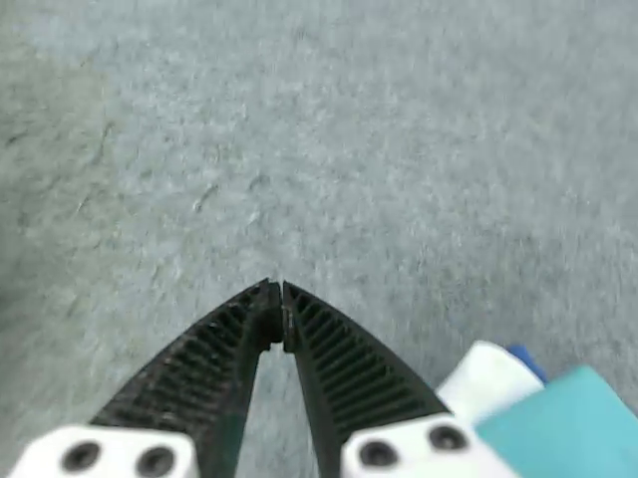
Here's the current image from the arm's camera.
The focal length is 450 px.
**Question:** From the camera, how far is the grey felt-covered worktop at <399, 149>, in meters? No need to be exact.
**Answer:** The grey felt-covered worktop at <399, 149> sits about 0.33 meters away.

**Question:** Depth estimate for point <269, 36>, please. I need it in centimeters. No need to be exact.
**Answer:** It's about 35 centimeters away.

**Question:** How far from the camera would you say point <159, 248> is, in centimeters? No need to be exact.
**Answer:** Somewhere near 28 centimeters.

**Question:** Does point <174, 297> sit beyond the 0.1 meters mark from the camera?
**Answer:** Yes

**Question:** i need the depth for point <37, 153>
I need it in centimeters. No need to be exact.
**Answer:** Roughly 30 centimeters.

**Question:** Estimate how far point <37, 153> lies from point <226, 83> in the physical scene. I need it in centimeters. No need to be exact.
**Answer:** Roughly 13 centimeters.

